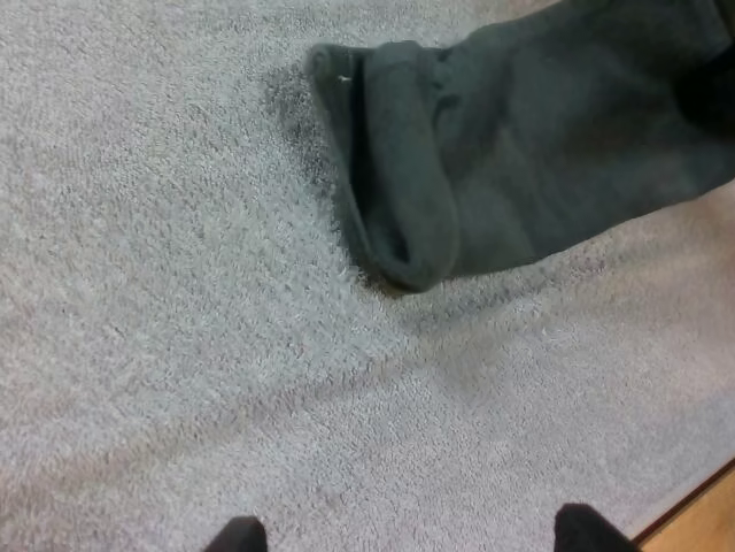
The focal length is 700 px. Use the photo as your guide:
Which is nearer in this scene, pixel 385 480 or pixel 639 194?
pixel 385 480

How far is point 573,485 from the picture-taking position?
389 millimetres

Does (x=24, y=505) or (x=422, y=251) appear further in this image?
(x=422, y=251)

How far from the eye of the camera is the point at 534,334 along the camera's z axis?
0.41 m

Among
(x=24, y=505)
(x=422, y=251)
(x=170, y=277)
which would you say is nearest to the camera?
(x=24, y=505)

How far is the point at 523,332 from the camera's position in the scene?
1.322 ft

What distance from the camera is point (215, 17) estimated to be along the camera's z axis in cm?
36.4

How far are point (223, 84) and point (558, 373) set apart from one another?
0.24m

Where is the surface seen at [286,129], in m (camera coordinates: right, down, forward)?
(-0.050, -0.083, 0.364)

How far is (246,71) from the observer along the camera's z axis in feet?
1.19

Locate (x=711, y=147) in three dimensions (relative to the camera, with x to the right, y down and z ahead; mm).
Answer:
(183, -78, 393)

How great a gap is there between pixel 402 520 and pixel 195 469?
0.10m

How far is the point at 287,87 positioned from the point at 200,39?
0.05 metres

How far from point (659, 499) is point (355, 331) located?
22.1 centimetres

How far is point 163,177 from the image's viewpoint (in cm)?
32.3

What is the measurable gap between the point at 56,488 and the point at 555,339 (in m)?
0.27

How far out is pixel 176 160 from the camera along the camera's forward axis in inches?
12.93

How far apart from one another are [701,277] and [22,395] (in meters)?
0.44

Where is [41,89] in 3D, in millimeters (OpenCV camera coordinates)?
(-148, -87, 307)

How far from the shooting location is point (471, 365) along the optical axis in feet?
1.24

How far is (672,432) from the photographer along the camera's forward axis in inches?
17.52

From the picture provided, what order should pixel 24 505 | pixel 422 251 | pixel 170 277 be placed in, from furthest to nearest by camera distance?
pixel 422 251
pixel 170 277
pixel 24 505
